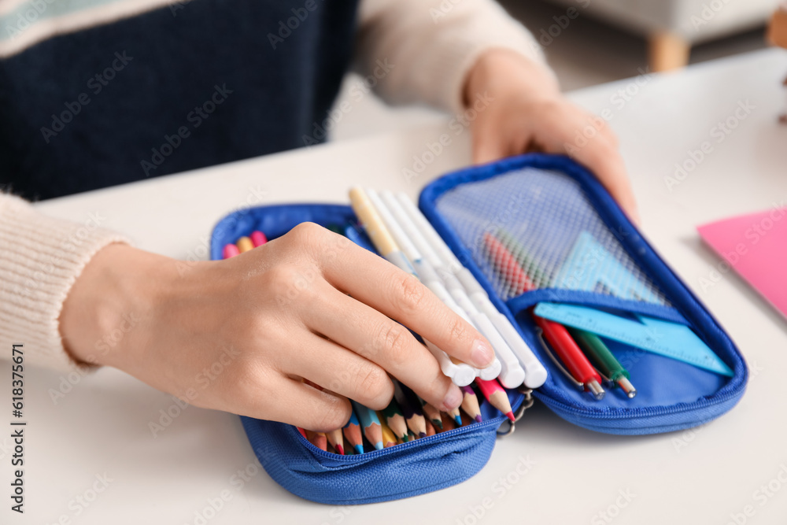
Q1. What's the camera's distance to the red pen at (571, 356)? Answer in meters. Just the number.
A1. 0.440

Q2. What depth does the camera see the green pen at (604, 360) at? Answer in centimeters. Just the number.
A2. 43.7

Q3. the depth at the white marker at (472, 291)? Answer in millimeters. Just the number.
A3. 462

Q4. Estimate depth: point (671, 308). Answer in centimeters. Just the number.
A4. 46.8

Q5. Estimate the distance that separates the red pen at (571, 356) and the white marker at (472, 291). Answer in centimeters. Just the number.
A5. 5.7

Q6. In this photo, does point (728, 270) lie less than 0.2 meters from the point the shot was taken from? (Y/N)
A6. N.

